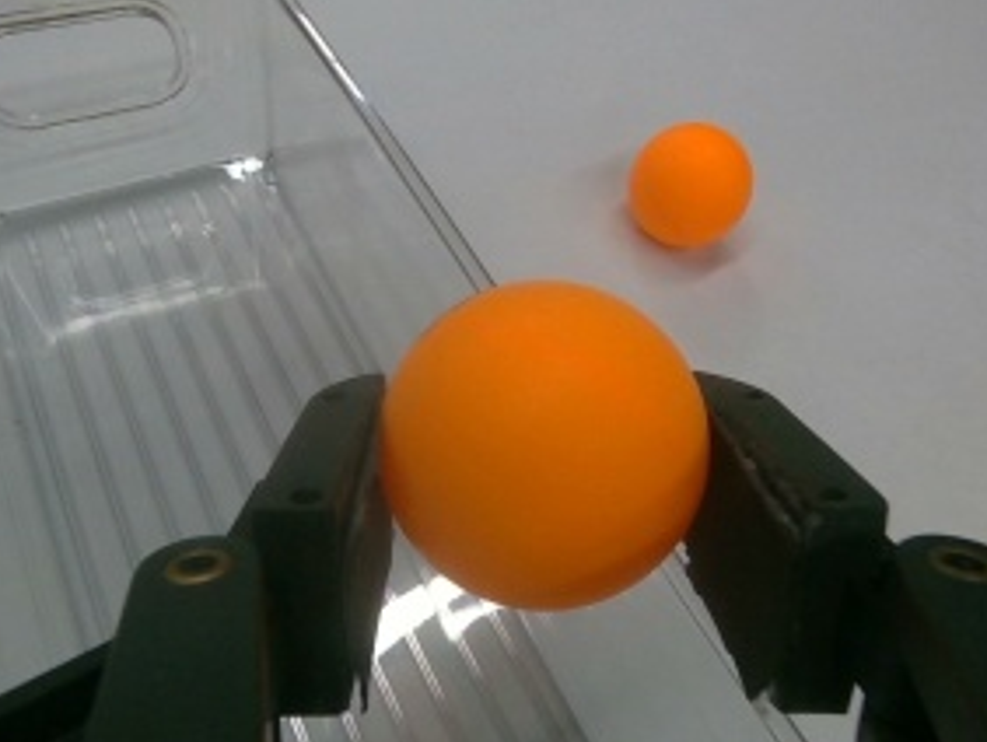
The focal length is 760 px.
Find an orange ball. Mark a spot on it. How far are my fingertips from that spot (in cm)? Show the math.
Where the fingertips would meet: at (527, 439), depth ≈ 11.4 cm
Orange ball: at (540, 418), depth ≈ 6.7 cm
Ahead = object depth - fingertip depth = 6.7 - 11.4 = -4.7 cm
Right of the fingertips ≈ -0.3 cm
Down from the fingertips ≈ -0.5 cm
Total distance = √(ahead² + right² + down²) = √((-4.7)² + (-0.3)² + (-0.5)²) = 4.7 cm
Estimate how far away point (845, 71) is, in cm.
33.8
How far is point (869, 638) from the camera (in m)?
0.07
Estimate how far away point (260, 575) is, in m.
0.07
